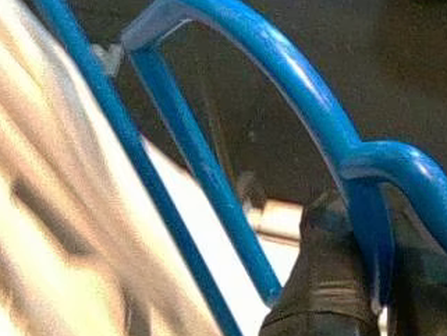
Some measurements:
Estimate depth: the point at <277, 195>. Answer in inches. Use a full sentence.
The depth of the point at <277, 195> is 38.6 inches.
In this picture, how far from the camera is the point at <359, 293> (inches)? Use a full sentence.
The point at <359, 293> sits 2.7 inches from the camera.
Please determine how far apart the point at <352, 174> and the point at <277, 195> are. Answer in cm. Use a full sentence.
The straight-line distance between the point at <352, 174> and the point at <277, 195> is 91.1 centimeters.
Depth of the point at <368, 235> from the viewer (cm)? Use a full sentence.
The range from the camera to the point at <368, 235> is 7.5 centimeters.
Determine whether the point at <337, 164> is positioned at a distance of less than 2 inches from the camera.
No.
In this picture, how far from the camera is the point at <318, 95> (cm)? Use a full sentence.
Measured from the camera, the point at <318, 95> is 8.0 centimeters away.
